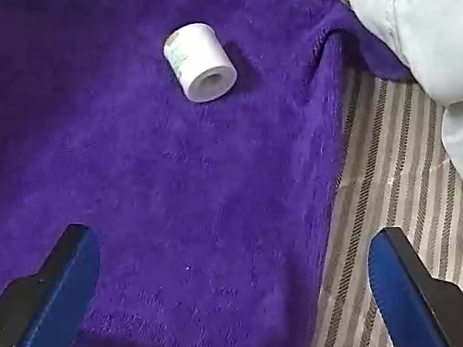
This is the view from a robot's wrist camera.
> Should someone behind the camera, looking the same way, grab the purple towel at pixel (51, 112) with their left or right hand if they want to reach across their body?
Right
> If this image were displayed mirrored, would the part of the purple towel at pixel (51, 112) show up on the right or left half?
Right
